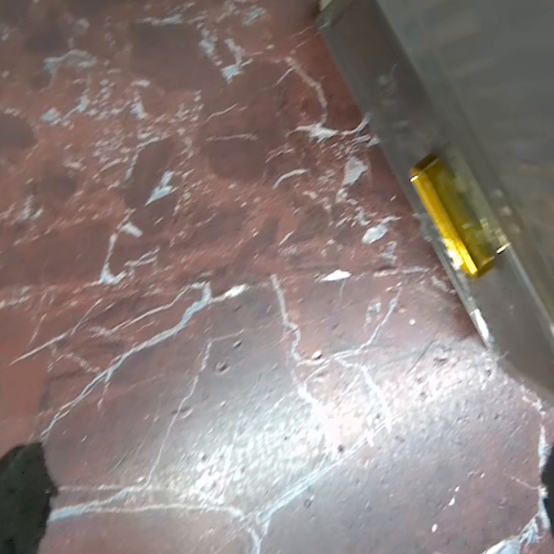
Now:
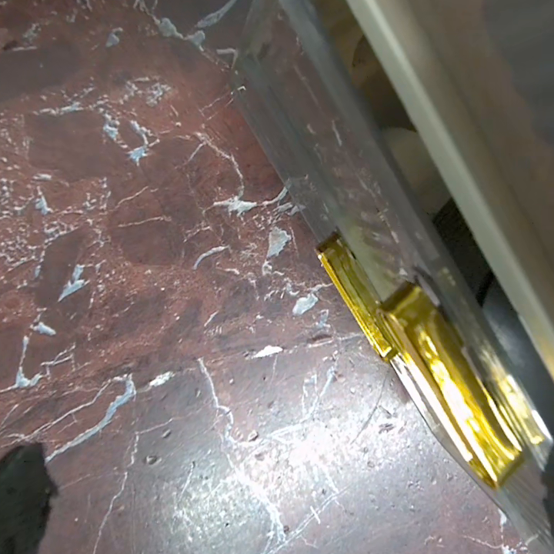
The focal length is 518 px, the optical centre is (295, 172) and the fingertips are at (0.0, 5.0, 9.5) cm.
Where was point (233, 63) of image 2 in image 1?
out of view
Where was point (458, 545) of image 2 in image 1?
[499, 482]
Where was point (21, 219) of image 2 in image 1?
[118, 122]
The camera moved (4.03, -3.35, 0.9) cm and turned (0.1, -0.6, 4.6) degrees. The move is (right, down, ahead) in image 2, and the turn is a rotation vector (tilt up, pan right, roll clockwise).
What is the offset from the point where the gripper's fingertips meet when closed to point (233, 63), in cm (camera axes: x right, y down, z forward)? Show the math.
Same point in image 1: out of view, so can't triangulate
Estimated depth ≈ 23.7 cm
Right of the camera ≈ -2.8 cm
Down from the camera ≈ -4.7 cm
From the fingertips = (right, down, depth) - fingertips = (-2.8, -4.7, 23.7) - (0.0, 5.0, 9.5) = (-2.8, -9.7, 14.2) cm
Would closing now pinch that exact spot? no
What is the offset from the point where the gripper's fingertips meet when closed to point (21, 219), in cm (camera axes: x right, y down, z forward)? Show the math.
Same point in image 1: (118, 122)
Lens distortion: small
With the camera's turn undone = (118, 122) rotated by (-0.1, 0.6, -4.6) degrees = (121, 137)
Parallax in x = 121 - 21 = 100 px
Pixels from centre = 121 - 295 = -174 px
Depth = (focal length · move right - pixels from centre · move ahead) / parallax = (518 · 4.03 - (-174) · 0.9) / 100 = (2087.54 - (-156.6)) / 100 = 2244.14 / 100 = 22.4 cm
Right of the camera = (x - centre x) · depth / focal length = (21 - 295) · 22.4 / 518 = -11.8 cm
Down from the camera = (y - centre y) · depth / focal length = (219 - 172) · 22.4 / 518 = 2.0 cm
From the fingertips = (right, down, depth) - fingertips = (-11.8, 2.0, 22.4) - (0.0, 5.0, 9.5) = (-11.8, -3.0, 12.9) cm
Would closing now pinch that exact spot? no
